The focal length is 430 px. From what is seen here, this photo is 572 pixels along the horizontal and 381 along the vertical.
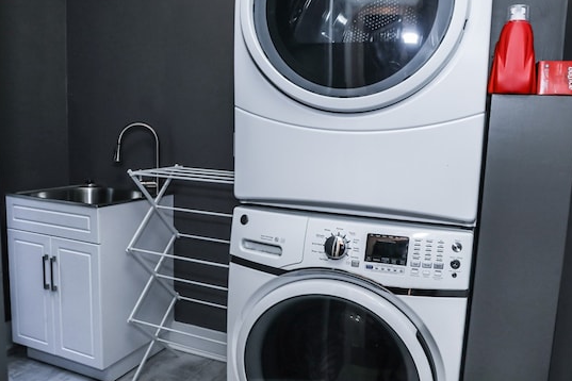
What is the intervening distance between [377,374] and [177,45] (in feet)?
6.07

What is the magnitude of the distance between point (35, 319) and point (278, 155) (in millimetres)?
1597

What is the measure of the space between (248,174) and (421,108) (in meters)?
0.60

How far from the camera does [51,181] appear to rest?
8.46 feet

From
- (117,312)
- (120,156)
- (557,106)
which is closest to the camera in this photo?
(557,106)

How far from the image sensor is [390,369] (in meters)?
1.29

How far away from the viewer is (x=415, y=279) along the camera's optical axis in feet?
4.00

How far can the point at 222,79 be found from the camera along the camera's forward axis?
217 cm

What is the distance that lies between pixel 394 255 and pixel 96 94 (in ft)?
6.78

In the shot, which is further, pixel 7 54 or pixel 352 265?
pixel 7 54

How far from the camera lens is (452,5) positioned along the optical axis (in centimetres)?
113

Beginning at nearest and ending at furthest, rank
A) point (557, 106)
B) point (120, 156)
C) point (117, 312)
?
point (557, 106) → point (117, 312) → point (120, 156)

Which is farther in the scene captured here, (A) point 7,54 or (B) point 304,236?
(A) point 7,54

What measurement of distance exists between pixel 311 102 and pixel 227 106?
3.13 feet

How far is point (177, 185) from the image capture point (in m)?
2.33

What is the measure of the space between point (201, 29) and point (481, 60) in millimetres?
1503

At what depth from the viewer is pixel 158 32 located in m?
2.32

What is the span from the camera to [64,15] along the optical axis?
258 centimetres

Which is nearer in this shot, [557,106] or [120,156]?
[557,106]

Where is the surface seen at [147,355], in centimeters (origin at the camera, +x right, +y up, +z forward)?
(-68, -81, 214)

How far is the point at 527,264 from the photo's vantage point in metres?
1.26

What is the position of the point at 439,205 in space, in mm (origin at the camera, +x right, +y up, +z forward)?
(448, -45, 1231)

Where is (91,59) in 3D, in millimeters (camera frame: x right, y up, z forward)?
(-1135, 768, 2533)
